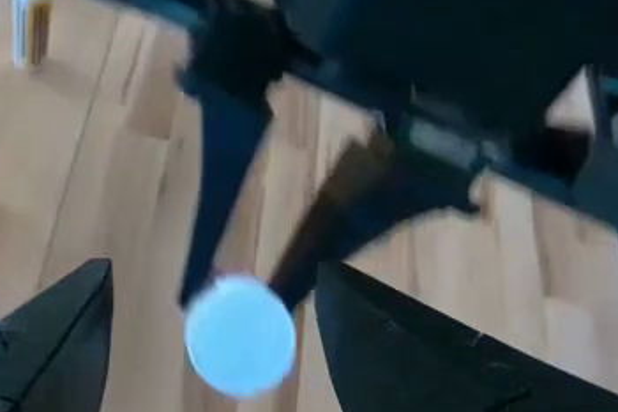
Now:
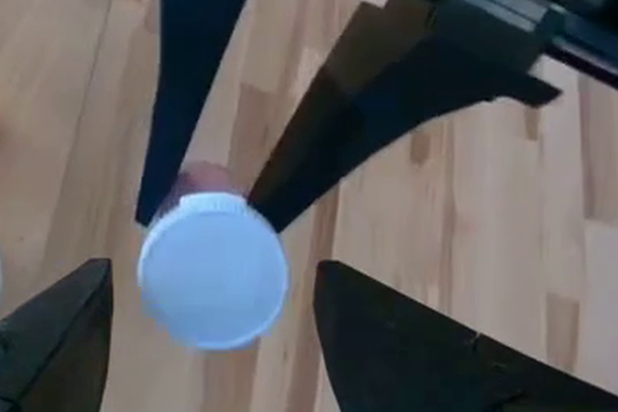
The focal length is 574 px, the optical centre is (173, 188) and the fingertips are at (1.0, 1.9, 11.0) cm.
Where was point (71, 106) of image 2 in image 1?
[54, 189]
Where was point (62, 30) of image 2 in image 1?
[48, 126]
